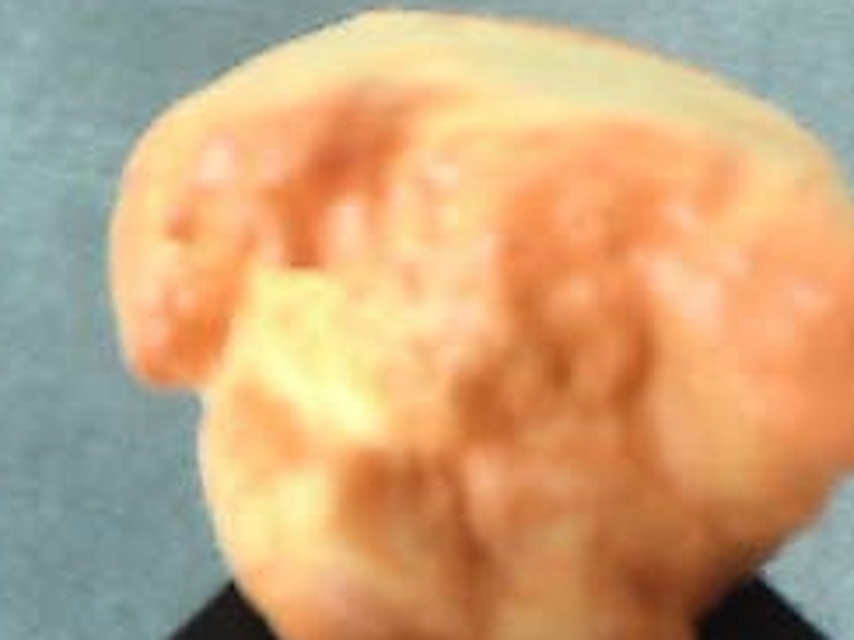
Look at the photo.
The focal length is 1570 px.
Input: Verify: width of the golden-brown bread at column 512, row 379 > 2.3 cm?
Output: yep
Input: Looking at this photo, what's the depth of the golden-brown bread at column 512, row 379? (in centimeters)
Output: 8.3
